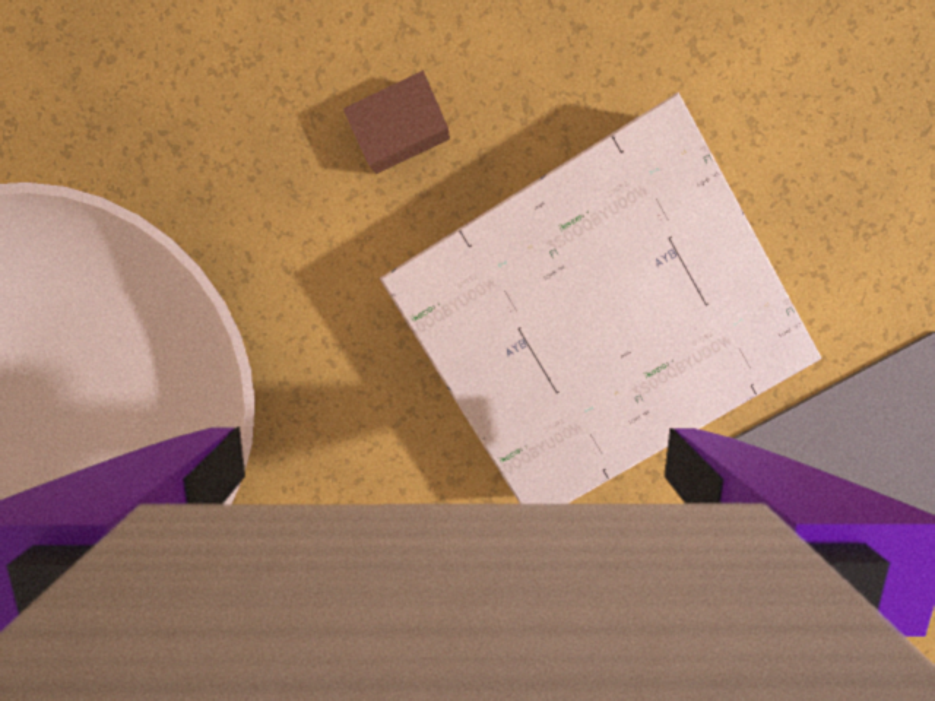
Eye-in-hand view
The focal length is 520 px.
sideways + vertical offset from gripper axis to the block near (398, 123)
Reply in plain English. It needs 1.9 centimeters left and 8.8 centimeters up.
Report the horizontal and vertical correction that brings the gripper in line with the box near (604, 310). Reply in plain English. Shift it 4.7 centimeters right and 2.9 centimeters up.
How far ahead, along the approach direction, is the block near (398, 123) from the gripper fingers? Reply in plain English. I'd say 6.2 centimeters.
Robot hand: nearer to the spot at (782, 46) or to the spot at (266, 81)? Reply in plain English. Pretty sure it's the spot at (266, 81).
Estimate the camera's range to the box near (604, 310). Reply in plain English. Looks like 16.4 centimeters.
